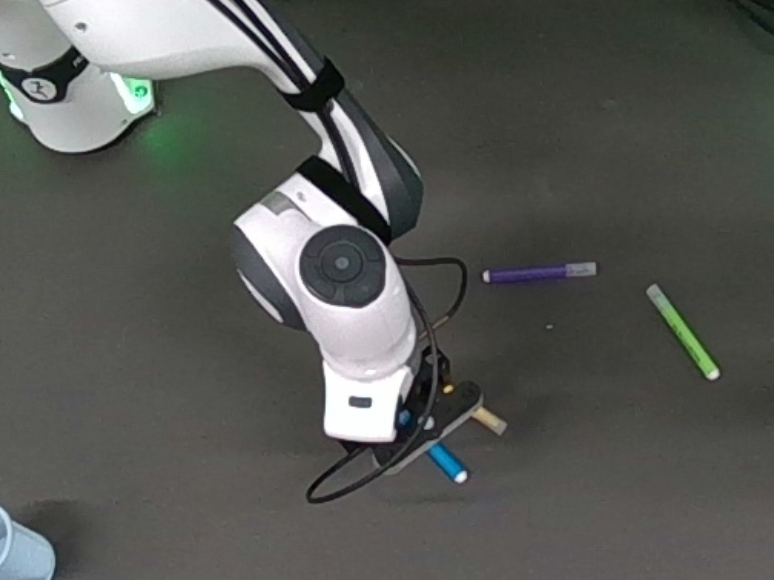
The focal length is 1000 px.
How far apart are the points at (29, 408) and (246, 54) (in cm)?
57.7
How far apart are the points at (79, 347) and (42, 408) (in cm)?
8.3
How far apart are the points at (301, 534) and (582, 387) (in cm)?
35.2
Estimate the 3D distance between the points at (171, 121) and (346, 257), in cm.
63.6
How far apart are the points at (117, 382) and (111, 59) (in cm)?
51.0
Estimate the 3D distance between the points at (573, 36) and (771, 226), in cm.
36.2
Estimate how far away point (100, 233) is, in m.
1.223
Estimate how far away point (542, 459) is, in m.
1.100
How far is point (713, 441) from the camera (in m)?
1.101
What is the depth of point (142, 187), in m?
1.245
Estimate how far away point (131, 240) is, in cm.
122.0
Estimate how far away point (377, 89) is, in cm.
126.9
